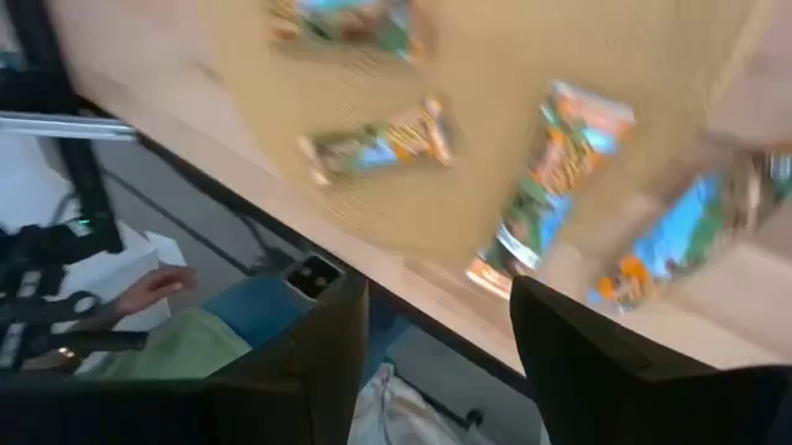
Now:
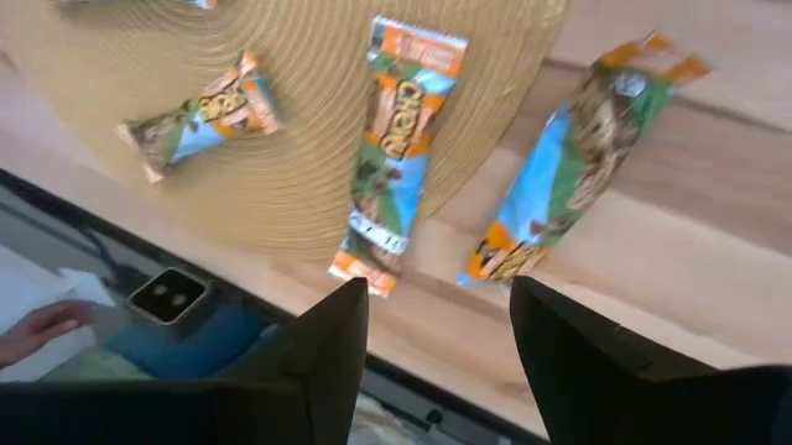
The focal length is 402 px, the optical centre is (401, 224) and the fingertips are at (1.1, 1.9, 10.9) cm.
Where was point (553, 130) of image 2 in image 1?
[698, 190]
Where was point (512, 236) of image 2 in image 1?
[647, 269]
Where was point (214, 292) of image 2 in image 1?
[347, 278]
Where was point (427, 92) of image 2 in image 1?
[590, 144]
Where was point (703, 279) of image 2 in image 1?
out of view
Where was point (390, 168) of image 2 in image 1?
[545, 201]
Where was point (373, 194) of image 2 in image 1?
[524, 220]
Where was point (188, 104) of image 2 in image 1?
[375, 130]
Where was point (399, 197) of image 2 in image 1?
[544, 224]
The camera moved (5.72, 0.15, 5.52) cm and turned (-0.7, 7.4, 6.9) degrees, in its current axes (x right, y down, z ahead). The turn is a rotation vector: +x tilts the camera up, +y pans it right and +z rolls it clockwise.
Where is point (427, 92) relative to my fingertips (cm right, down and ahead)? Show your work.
Same point in image 1: (590, 144)
Lens distortion: small
Without the rotation = (590, 144) rotated by (0.7, -7.4, -6.9) degrees = (520, 125)
Disparity in x = 520 − 427 = 93 px
Pixels from centre = 520 − 401 = 119 px
Depth = (focal length × move right − pixels from centre × move ahead) ÷ disparity = (402 × 5.72 − 119 × 5.52) ÷ 93 = (2299.44 − 656.88) ÷ 93 = 1642.56 ÷ 93 = 17.7 cm
Right of the camera = (x − centre x) × depth ÷ focal length = (427 − 401) × 17.7 ÷ 402 = 1.1 cm
Down from the camera = (y − centre y) × depth ÷ focal length = (92 − 224) × 17.7 ÷ 402 = -5.8 cm
Offset = (right, down, depth) − fingertips = (1.1, -5.8, 17.7) − (1.1, 1.9, 10.9) = (0.0, -7.7, 6.8) cm
Between the fingers? no
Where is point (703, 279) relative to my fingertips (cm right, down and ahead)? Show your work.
Same point in image 1: out of view, so can't triangulate
Depth ≈ 17.7 cm
Right of the camera ≈ 13.5 cm
Down from the camera ≈ 2.5 cm
Offset = (right, down, depth) − fingertips = (13.5, 2.5, 17.7) − (1.1, 1.9, 10.9) = (12.4, 0.6, 6.8) cm
Between the fingers? no
